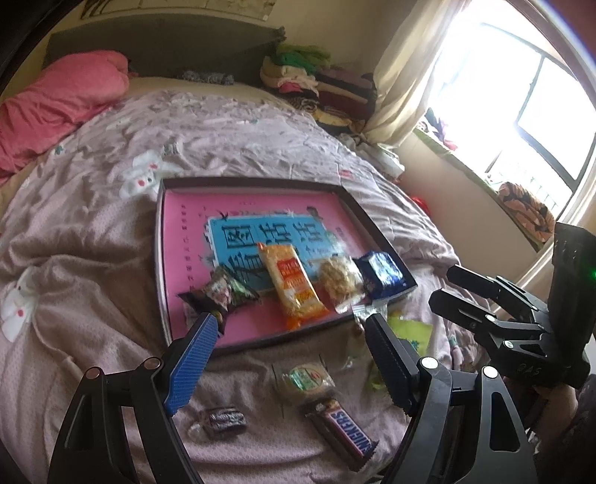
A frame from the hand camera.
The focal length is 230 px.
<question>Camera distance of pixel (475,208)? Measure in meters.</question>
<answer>1.240 m.</answer>
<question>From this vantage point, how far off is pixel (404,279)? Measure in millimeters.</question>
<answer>290 mm.</answer>
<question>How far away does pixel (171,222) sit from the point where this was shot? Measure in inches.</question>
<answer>9.6 in.</answer>
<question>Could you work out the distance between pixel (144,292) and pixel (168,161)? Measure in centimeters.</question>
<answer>26.5 cm.</answer>
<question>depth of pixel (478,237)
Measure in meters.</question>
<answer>1.244 m.</answer>
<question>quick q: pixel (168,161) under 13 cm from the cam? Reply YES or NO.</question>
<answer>NO.</answer>
